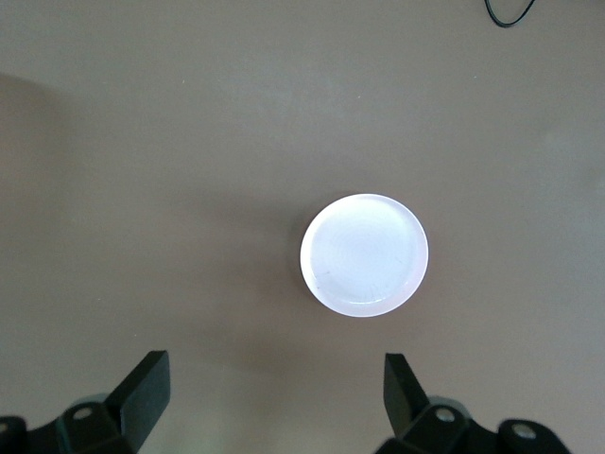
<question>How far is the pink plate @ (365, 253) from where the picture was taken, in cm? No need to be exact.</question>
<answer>54 cm.</answer>
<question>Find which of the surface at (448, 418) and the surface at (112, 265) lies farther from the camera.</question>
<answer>The surface at (112, 265).</answer>
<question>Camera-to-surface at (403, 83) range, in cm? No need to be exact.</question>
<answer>50 cm.</answer>
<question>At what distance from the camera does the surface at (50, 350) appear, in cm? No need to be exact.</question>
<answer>58 cm.</answer>
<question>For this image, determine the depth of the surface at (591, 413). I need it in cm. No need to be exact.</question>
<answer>60 cm.</answer>
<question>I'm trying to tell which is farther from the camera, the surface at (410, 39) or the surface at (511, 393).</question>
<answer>The surface at (511, 393).</answer>
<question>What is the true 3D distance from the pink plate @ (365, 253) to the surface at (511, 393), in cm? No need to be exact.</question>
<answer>35 cm.</answer>
